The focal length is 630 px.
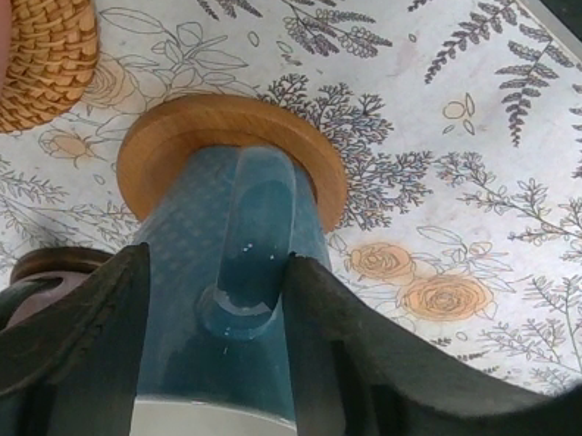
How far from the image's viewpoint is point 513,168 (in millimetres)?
237

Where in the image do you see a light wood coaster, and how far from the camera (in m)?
[306,147], 0.228 m

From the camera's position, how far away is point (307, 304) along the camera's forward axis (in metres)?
0.11

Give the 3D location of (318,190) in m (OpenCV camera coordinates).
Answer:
(0.010, -0.011, 0.244)

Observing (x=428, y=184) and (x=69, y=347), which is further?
(x=428, y=184)

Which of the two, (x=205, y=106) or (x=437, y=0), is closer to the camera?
(x=437, y=0)

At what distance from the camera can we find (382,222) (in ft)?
0.87

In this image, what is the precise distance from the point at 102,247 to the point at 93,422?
0.734 feet

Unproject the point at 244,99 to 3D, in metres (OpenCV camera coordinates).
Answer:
(-0.017, -0.042, 0.218)

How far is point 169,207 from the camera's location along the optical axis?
20.5 centimetres

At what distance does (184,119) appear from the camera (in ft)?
0.72

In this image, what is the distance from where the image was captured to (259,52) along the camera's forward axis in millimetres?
203

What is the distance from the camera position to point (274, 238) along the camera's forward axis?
6.24 inches

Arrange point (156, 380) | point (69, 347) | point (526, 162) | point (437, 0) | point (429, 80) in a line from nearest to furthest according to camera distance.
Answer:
point (69, 347), point (156, 380), point (437, 0), point (429, 80), point (526, 162)

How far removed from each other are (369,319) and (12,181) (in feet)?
0.69

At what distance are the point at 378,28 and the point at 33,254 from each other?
0.20 meters

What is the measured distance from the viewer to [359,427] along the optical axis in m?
0.07

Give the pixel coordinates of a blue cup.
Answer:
(190,272)

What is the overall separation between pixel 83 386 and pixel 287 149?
159mm
